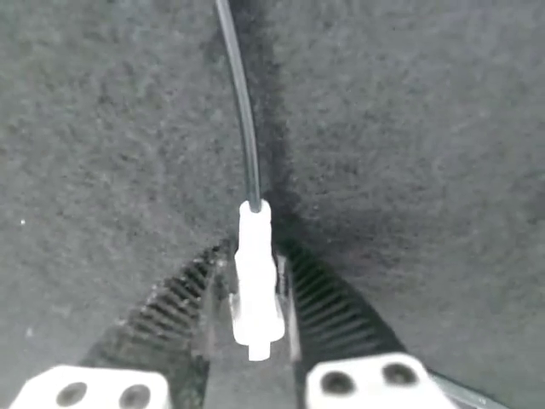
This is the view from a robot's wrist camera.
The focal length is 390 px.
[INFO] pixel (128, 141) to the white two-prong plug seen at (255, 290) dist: 5.3 cm
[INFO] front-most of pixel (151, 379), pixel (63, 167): pixel (151, 379)
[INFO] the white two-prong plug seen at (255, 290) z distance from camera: 11.0 cm
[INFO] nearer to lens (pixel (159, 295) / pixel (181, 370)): pixel (181, 370)
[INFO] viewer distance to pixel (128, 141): 9.8 cm
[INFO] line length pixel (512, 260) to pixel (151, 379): 9.3 cm
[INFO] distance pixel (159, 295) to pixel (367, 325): 5.2 cm
